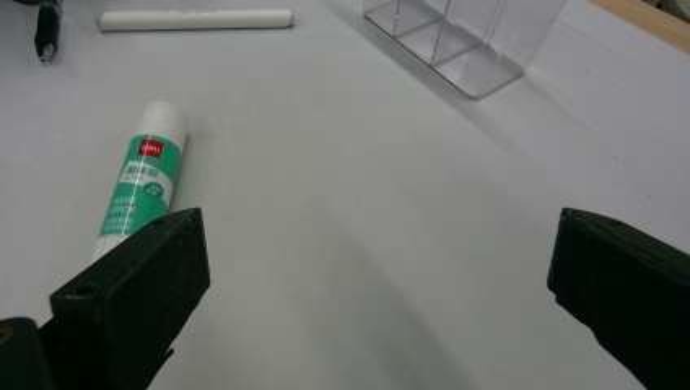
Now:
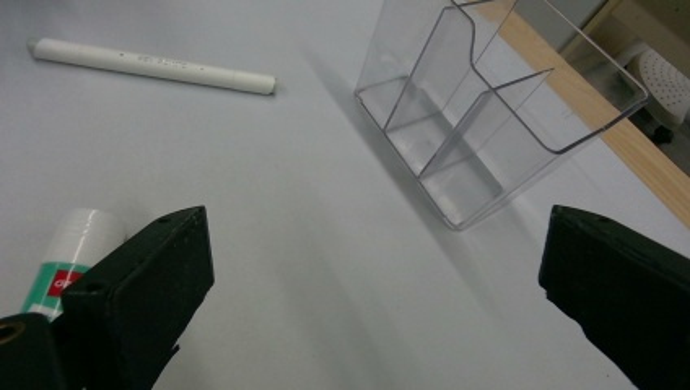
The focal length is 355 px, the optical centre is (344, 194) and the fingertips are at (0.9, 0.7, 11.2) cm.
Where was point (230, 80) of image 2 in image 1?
[254, 19]
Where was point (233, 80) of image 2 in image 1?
[257, 18]
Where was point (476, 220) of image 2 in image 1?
[493, 91]
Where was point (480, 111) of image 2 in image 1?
out of view
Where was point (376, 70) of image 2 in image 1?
out of view
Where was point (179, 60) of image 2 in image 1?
[211, 9]
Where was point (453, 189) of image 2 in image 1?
[465, 70]
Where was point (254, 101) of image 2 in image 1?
[277, 34]
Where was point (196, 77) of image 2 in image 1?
[226, 21]
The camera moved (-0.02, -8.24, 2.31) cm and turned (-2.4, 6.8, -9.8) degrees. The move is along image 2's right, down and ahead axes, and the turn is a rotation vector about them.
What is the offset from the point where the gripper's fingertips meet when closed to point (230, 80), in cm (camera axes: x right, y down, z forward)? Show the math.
Match in image 1: (254, 19)
Lens distortion: small
Without the rotation = (254, 19) rotated by (2.4, -6.8, 9.8) degrees = (240, -23)
Parallax in y = -23 - 80 = -103 px
Pixels from centre = -23 - 194 = -217 px
Depth = (focal length · move down - pixels from centre · move ahead) / parallax = (355 · (-8.24) - (-217) · 2.31) / (-103) = (-2925.2 - (-501.27)) / (-103) = -2423.93 / (-103) = 23.5 cm
Right of the camera = (x - centre x) · depth / focal length = (230 - 344) · 23.5 / 355 = -7.5 cm
Down from the camera = (y - centre y) · depth / focal length = (80 - 194) · 23.5 / 355 = -7.5 cm
Offset = (right, down, depth) - fingertips = (-7.5, -7.5, 23.5) - (0.9, 0.7, 11.2) = (-8.4, -8.2, 12.3) cm
Between the fingers? no
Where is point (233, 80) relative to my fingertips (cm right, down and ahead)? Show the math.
Match in image 1: (257, 18)
Lens distortion: small
Without the rotation = (257, 18) rotated by (2.4, -6.8, 9.8) degrees = (243, -24)
Parallax in y = -24 - 80 = -104 px
Pixels from centre = -24 - 194 = -218 px
Depth = (focal length · move down - pixels from centre · move ahead) / parallax = (355 · (-8.24) - (-218) · 2.31) / (-104) = (-2925.2 - (-503.58)) / (-104) = -2421.62 / (-104) = 23.3 cm
Right of the camera = (x - centre x) · depth / focal length = (233 - 344) · 23.3 / 355 = -7.3 cm
Down from the camera = (y - centre y) · depth / focal length = (80 - 194) · 23.3 / 355 = -7.5 cm
Offset = (right, down, depth) - fingertips = (-7.3, -7.5, 23.3) - (0.9, 0.7, 11.2) = (-8.2, -8.2, 12.1) cm
Between the fingers? no
